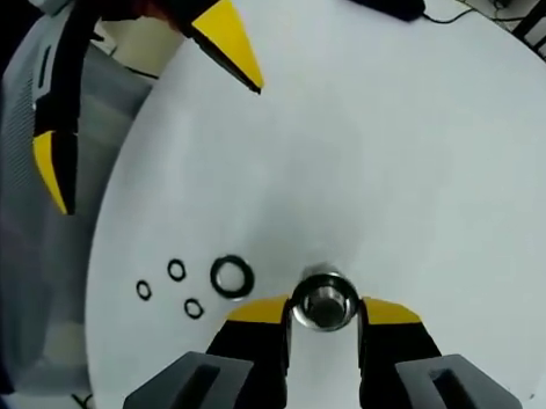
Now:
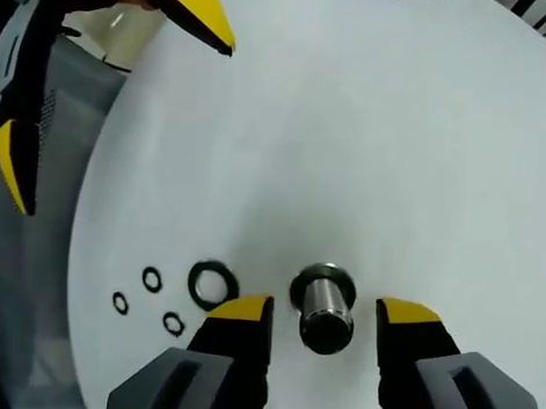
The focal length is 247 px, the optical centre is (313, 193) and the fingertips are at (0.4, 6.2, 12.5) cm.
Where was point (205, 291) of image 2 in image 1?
[225, 280]
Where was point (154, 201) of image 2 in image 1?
[180, 202]
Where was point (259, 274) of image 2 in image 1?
[271, 267]
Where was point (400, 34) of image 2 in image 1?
[404, 63]
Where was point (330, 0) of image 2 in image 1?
[342, 25]
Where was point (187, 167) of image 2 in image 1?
[211, 175]
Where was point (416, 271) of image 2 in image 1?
[404, 275]
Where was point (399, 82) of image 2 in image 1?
[398, 110]
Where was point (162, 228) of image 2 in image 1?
[188, 226]
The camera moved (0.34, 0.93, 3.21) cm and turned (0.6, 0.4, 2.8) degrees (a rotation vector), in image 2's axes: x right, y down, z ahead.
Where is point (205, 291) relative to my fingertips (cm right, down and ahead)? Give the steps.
Same point in image 1: (225, 280)
Lens distortion: too large to triangulate
Depth by eye: about 13.8 cm
Right of the camera: about -6.9 cm
Down from the camera: about 6.2 cm
From the fingertips = (right, down, depth) - fingertips = (-6.9, 6.2, 13.8) - (0.4, 6.2, 12.5) = (-7.3, 0.0, 1.3) cm
Would the fingertips close on that exact spot? no
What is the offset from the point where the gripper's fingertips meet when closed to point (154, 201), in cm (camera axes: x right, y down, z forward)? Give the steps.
Same point in image 1: (180, 202)
Lens distortion: too large to triangulate
Depth by eye: about 14.7 cm
Right of the camera: about -11.1 cm
Down from the camera: about 0.5 cm
From the fingertips = (right, down, depth) - fingertips = (-11.1, 0.5, 14.7) - (0.4, 6.2, 12.5) = (-11.5, -5.7, 2.2) cm
Would the fingertips close on that exact spot? no
